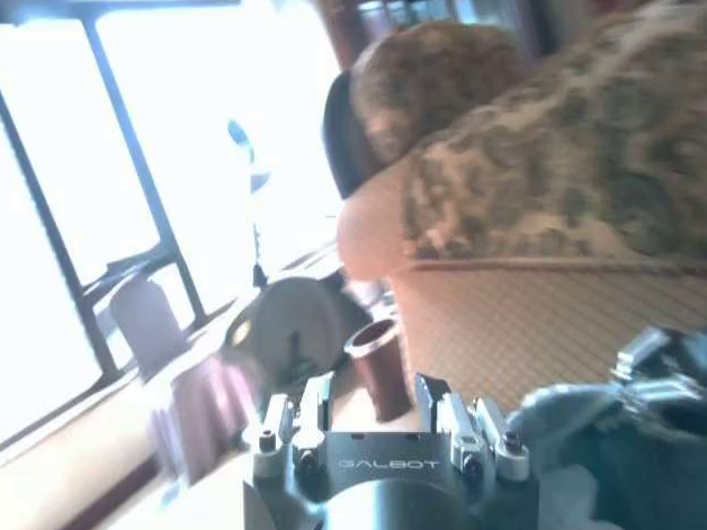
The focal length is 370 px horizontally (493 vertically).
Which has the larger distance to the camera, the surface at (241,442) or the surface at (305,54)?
the surface at (305,54)
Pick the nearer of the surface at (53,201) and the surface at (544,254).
the surface at (544,254)
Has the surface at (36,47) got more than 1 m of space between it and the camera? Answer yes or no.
yes
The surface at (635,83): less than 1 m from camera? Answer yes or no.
yes
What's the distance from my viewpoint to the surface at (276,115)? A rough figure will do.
3.3 m
